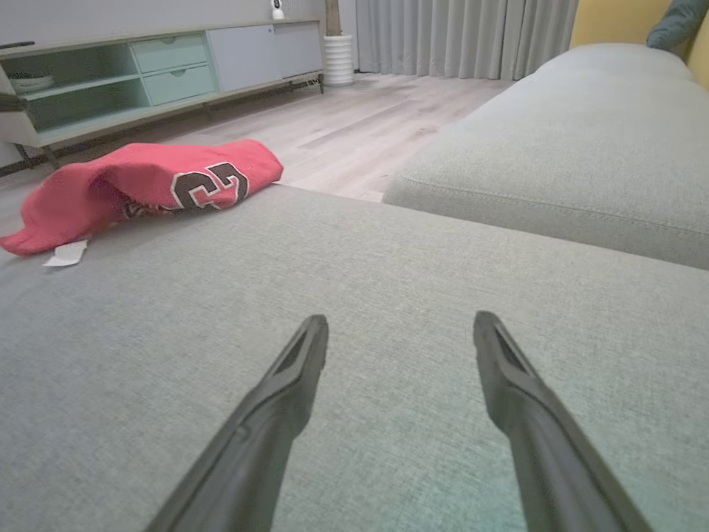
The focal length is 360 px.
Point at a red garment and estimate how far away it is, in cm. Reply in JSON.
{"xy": [150, 176], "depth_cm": 31.4}
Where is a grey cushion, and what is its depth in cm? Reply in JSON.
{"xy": [603, 157], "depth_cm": 48.6}
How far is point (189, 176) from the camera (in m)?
0.33
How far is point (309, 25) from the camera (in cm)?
258.4
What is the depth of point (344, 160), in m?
1.62
